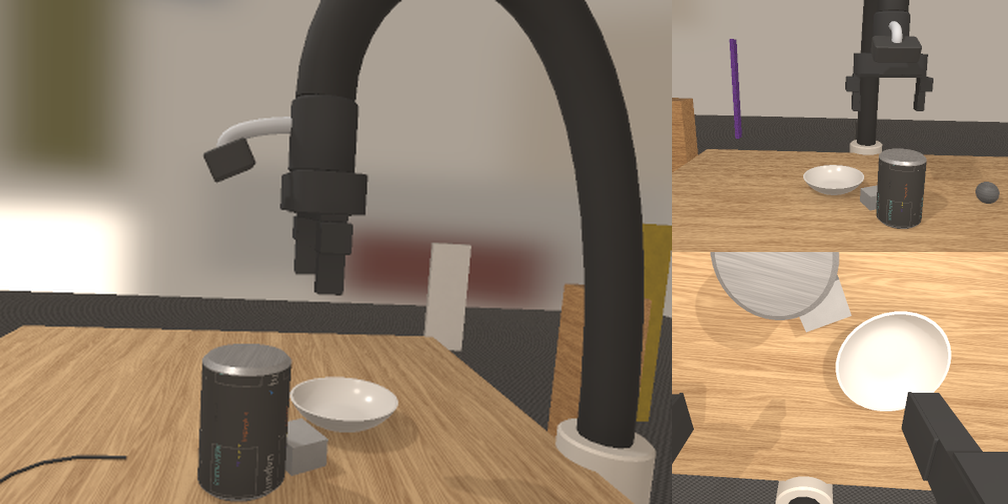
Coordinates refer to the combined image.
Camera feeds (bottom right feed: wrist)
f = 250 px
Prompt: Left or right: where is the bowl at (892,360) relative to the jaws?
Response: right

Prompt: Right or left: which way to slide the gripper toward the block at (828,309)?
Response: right

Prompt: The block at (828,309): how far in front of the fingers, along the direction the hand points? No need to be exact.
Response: 14 cm

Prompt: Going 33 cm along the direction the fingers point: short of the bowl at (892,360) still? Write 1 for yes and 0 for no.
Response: 0

